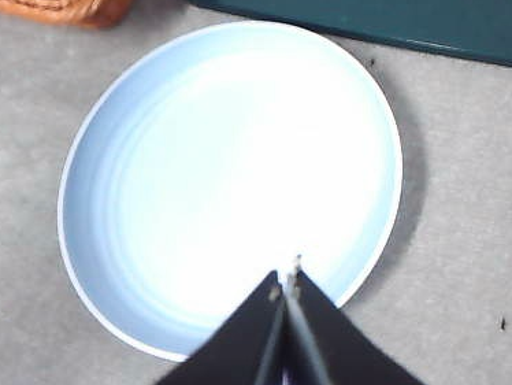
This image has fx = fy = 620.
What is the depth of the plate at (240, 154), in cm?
34.4
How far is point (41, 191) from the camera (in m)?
0.40
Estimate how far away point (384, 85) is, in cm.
36.3
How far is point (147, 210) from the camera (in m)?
0.37
